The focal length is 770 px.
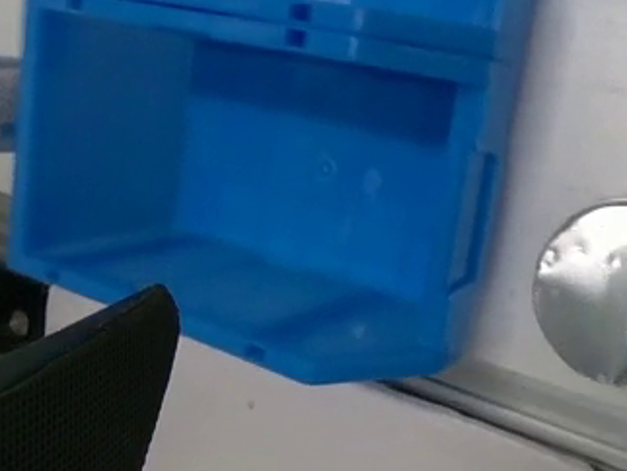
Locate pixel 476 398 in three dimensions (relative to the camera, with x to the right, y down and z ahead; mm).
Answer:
(91, 90, 417)

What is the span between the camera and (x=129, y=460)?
0.436 ft

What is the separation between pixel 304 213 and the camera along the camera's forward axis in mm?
465

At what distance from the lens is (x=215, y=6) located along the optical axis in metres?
0.34

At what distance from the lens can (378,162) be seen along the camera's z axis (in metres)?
0.43

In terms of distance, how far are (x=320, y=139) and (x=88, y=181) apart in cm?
13.5

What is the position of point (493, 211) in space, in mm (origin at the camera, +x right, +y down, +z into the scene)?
(96, -13, 397)

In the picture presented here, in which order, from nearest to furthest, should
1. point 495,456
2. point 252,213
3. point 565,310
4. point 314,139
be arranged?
point 565,310
point 495,456
point 314,139
point 252,213

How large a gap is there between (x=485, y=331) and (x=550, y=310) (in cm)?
17.9

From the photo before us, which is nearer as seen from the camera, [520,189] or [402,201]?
[520,189]

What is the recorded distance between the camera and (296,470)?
1.608 ft

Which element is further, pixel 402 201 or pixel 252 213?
pixel 252 213

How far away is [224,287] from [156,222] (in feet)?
0.33

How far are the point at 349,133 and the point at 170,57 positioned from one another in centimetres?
12.9

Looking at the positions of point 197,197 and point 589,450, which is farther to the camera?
point 197,197

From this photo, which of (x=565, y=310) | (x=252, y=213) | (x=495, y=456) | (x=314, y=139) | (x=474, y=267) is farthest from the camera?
(x=252, y=213)

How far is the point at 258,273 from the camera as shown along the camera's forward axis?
0.46 metres

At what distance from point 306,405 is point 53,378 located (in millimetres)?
382

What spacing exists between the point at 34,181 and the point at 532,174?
26.6 centimetres

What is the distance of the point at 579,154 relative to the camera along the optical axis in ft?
1.20

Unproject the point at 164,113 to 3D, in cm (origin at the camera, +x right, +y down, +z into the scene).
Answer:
(-9.1, -7.6, 49.4)

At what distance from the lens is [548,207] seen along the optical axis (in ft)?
1.25

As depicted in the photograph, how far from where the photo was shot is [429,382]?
17.05 inches
